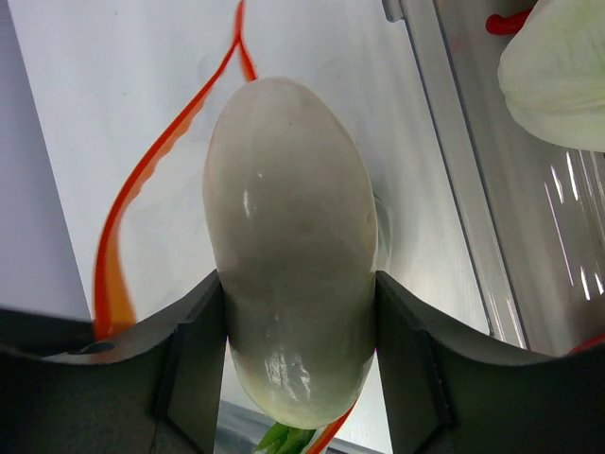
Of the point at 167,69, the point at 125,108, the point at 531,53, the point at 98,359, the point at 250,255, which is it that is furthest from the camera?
the point at 125,108

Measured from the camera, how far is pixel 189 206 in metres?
0.452

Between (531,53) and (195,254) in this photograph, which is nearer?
(531,53)

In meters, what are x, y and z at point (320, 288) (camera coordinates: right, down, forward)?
(0.004, 0.017, 0.108)

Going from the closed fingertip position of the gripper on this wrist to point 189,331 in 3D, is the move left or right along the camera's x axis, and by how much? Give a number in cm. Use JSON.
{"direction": "left", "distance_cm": 2.6}

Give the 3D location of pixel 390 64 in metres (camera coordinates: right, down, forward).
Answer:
(0.066, -0.130, 0.288)

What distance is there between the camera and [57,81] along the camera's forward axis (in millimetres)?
554

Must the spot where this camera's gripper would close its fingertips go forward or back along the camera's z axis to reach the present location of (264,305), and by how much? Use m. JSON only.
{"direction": "back", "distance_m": 0.040}

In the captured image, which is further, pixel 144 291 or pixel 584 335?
pixel 144 291

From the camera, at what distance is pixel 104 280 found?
120 mm

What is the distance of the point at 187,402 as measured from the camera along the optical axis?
0.285ft

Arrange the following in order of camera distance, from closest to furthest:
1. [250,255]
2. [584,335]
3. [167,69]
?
[250,255], [584,335], [167,69]

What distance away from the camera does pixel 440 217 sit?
0.294 m

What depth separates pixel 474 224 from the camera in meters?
0.198

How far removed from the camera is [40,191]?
2.107 feet

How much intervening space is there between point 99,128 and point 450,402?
581mm

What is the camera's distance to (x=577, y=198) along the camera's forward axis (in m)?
0.240

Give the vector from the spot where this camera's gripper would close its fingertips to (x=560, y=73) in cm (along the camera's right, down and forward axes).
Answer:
(11.1, -8.8, 0.9)

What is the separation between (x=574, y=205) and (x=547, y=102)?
0.343 ft

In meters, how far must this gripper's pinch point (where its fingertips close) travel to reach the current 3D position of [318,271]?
0.044

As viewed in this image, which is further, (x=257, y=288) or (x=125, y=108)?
(x=125, y=108)

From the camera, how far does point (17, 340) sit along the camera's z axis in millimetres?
101

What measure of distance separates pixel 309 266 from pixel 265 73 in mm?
296

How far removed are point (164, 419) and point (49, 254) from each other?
72.4 cm

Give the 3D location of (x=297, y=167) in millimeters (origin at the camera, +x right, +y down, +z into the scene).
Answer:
(-2, -16, 97)

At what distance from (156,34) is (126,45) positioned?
0.060 metres

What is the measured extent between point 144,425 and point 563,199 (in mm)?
274
